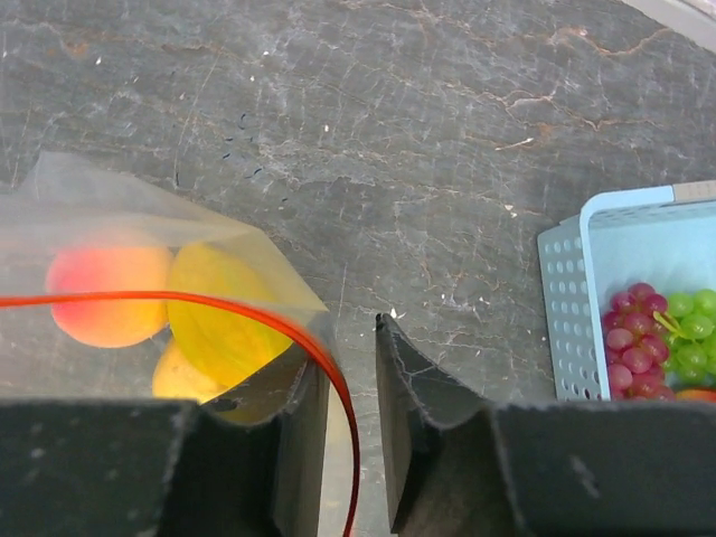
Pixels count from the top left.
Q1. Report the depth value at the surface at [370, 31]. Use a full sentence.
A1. Measured from the camera, the surface at [370, 31] is 35.9 cm away.

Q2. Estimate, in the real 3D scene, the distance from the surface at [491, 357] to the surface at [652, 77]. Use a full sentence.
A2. As the crow flies, the surface at [491, 357] to the surface at [652, 77] is 27.7 cm.

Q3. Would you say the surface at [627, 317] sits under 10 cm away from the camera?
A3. no

